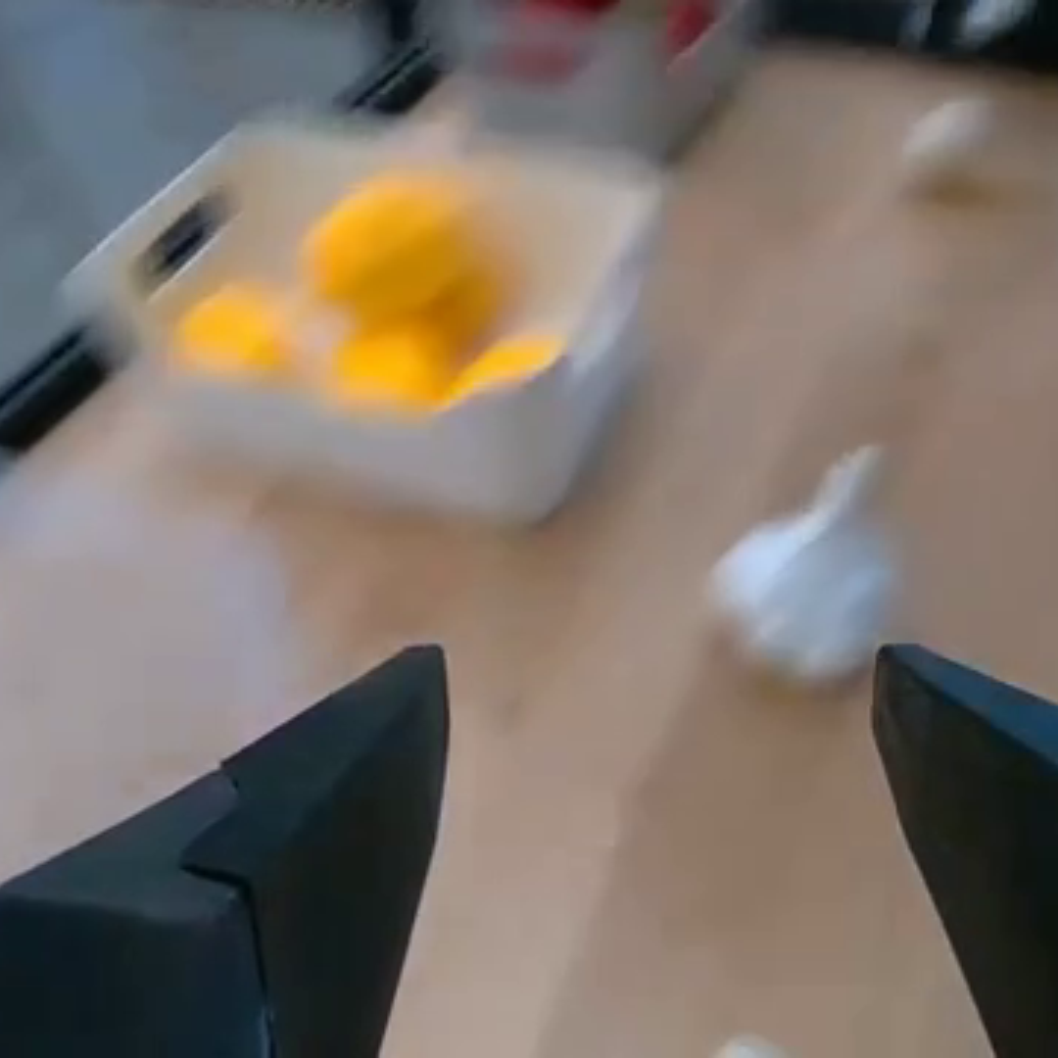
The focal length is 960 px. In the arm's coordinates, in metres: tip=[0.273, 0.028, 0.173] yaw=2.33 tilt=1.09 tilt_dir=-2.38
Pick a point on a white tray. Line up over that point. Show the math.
White tray: at (398, 318)
Spot straight below the gripper: below the picture
Error right in the picture ≈ -0.079 m
Error up in the picture ≈ 0.252 m
Picture right, in the arm's axes = (cos(yaw), sin(yaw)) = (cos(2.33), sin(2.33)) = (-0.688, 0.725)
Picture up, in the arm's axes = (-sin(yaw), cos(yaw)) = (-0.725, -0.688)
Move = error right · picture right + error up · picture up = -0.079 · (-0.688, 0.725) + 0.252 · (-0.725, -0.688) = (-0.128, -0.231) m
New position = tip + move = (0.273, 0.028) + (-0.128, -0.231) = (0.145, -0.203) m
Distance to move = √((-0.128)² + (-0.231)²) = 0.264 m
Lined up before the move (within 0.02 m)? 0.264 ≥ 0.02, so no
